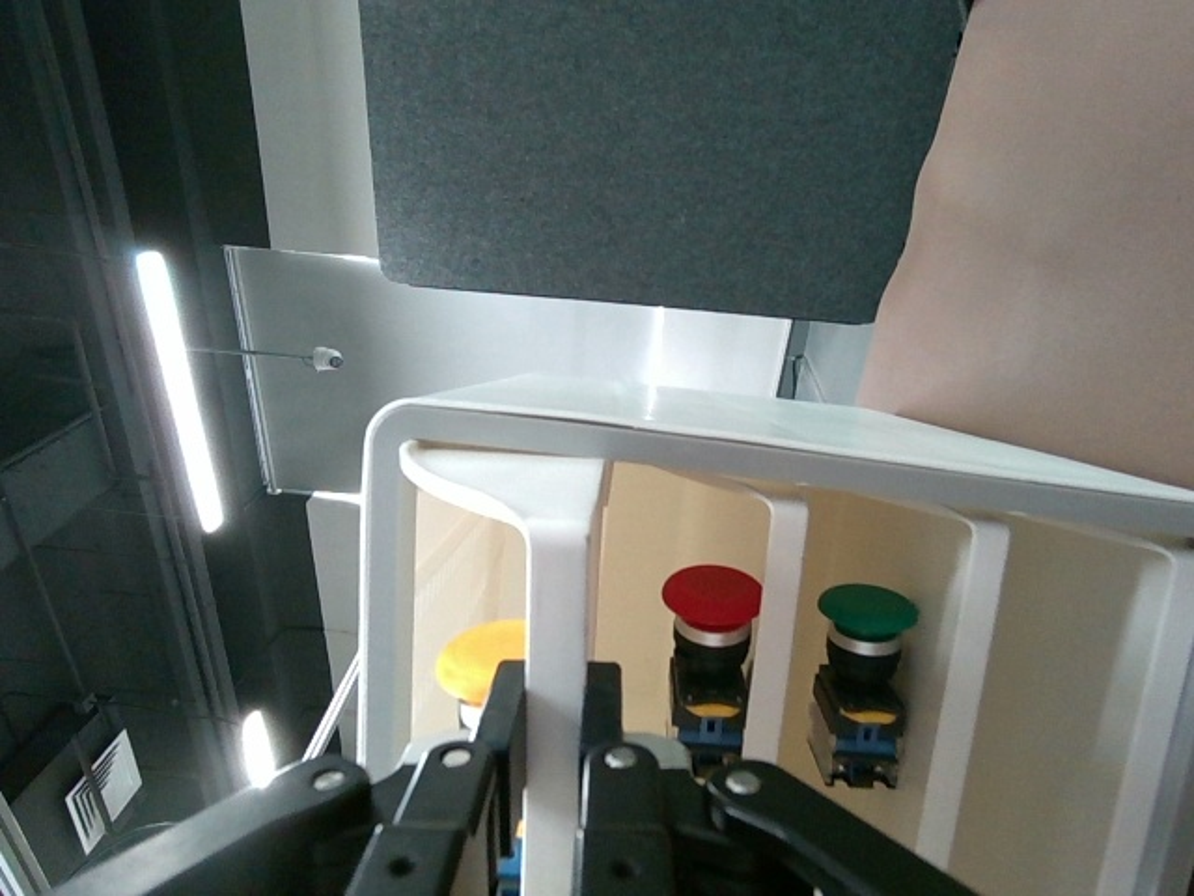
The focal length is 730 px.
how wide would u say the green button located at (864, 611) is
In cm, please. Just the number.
3.6

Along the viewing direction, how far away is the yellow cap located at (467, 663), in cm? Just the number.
24.2

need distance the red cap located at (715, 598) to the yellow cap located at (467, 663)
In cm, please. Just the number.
9.7

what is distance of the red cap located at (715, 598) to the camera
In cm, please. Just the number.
27.7

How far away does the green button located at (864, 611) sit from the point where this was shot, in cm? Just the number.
29.7

